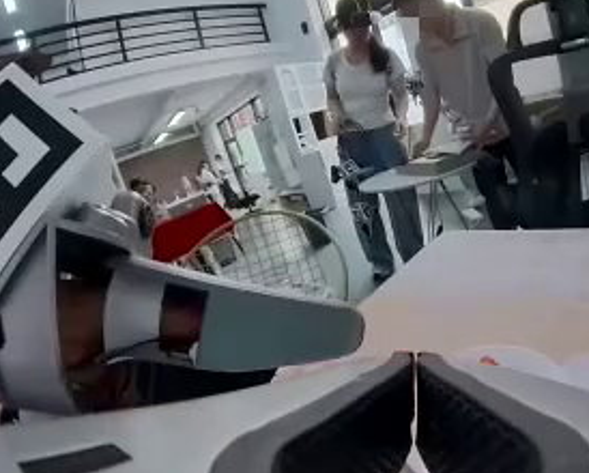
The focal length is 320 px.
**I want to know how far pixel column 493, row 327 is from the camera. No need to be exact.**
311 mm

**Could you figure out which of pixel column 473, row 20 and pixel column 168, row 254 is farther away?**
pixel column 168, row 254

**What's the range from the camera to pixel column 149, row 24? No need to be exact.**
4596 mm

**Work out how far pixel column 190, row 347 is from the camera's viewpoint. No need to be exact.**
115 mm

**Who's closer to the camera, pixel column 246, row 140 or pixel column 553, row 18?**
pixel column 553, row 18

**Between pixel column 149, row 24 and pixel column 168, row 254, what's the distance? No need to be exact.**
4649 mm

